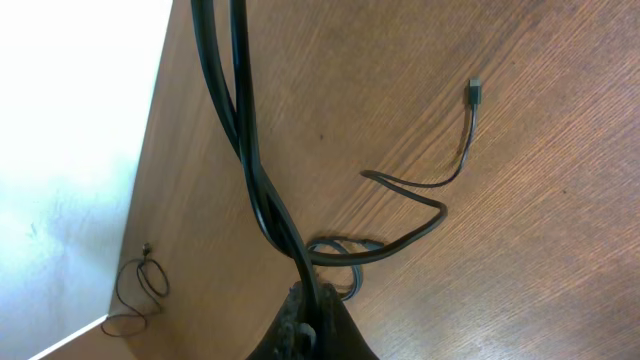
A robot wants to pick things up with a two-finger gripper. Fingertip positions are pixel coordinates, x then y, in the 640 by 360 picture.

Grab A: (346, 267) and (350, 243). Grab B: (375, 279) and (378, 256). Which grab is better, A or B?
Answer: A

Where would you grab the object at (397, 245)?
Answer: [[342, 230], [367, 277]]

